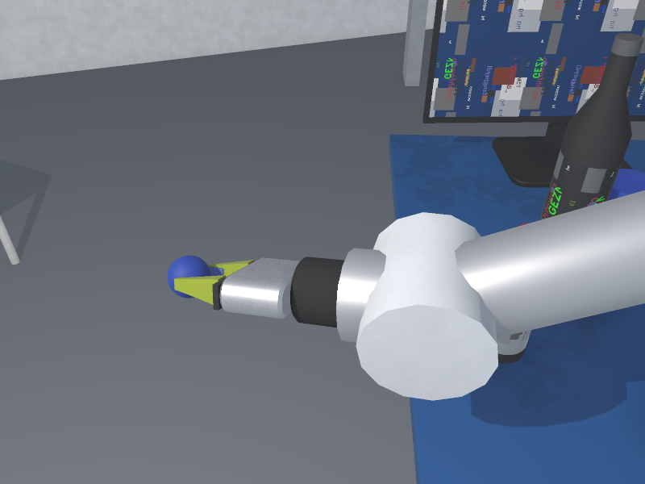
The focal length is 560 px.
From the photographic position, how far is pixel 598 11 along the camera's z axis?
84.9 centimetres

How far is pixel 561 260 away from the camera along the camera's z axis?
415 millimetres

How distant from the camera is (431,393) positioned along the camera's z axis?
46.3 cm

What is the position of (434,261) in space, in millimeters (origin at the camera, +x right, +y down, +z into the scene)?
(89, 16, 444)

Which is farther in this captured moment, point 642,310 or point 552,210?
point 552,210

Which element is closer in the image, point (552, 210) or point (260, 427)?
point (552, 210)

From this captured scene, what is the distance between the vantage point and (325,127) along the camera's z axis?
280.8 centimetres

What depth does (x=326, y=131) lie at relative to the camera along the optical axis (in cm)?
276.6

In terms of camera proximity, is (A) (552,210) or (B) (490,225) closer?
(A) (552,210)

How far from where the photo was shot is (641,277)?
403mm

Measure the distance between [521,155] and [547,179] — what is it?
87 millimetres

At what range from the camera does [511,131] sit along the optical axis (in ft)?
9.088

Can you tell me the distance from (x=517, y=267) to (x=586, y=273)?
48 millimetres

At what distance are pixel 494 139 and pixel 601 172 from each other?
1.226ft

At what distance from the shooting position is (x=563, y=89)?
925 mm

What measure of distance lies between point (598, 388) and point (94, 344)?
1.450 metres

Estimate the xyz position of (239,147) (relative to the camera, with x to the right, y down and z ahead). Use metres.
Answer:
(-0.395, -0.448, 2.642)

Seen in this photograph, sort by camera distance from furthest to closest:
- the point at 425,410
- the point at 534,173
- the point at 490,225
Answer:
the point at 534,173 > the point at 490,225 > the point at 425,410

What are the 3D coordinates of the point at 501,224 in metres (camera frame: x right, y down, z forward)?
(0.277, -0.027, 0.864)

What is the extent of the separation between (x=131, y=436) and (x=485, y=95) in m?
1.169

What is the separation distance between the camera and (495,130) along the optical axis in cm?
277.7

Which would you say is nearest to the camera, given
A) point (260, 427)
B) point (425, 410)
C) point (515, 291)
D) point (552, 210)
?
point (515, 291)

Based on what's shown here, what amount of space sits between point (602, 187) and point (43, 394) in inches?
57.72
